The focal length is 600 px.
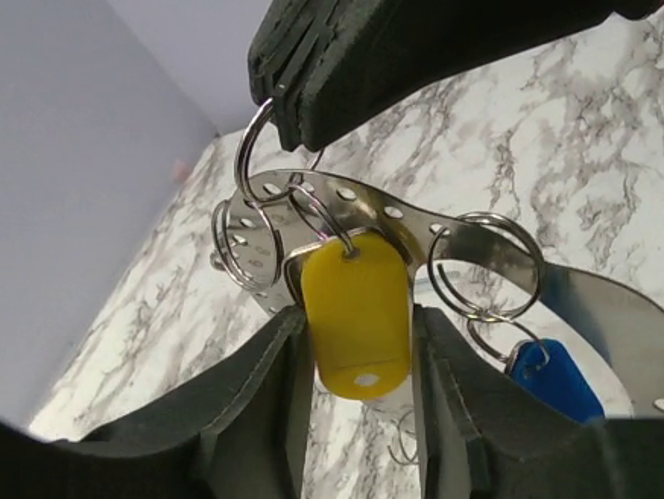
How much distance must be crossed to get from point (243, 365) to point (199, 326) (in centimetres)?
52.5

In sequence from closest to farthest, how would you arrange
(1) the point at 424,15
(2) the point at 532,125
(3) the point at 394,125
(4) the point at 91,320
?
(1) the point at 424,15
(2) the point at 532,125
(3) the point at 394,125
(4) the point at 91,320

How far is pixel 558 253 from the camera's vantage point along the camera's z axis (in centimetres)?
42.5

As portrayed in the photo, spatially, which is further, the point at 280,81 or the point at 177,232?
the point at 177,232

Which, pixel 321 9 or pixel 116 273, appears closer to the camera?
pixel 321 9

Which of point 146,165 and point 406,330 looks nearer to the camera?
point 406,330

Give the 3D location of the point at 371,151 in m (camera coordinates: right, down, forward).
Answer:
(0.045, -0.109, 0.660)

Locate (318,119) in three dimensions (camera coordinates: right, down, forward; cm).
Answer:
(-0.2, -2.2, 10.1)

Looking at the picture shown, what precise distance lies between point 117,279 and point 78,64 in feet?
0.90

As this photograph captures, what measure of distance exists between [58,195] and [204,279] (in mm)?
222

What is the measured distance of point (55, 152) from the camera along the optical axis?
74.6cm

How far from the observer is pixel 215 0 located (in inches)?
30.39

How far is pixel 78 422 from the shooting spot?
61.9 centimetres

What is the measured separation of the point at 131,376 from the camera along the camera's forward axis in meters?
0.62

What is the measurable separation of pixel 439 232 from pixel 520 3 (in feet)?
0.18

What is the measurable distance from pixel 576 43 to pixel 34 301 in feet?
2.15

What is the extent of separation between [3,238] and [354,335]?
0.67m

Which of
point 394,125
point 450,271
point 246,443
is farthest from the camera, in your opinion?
point 394,125

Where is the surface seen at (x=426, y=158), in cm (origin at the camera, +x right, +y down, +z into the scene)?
(9.6, -9.1, 59.4)

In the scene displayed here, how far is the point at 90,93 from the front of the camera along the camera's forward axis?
2.598ft

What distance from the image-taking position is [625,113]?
0.48m

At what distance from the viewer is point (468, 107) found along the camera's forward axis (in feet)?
2.02

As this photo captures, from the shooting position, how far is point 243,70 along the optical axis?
2.781 ft
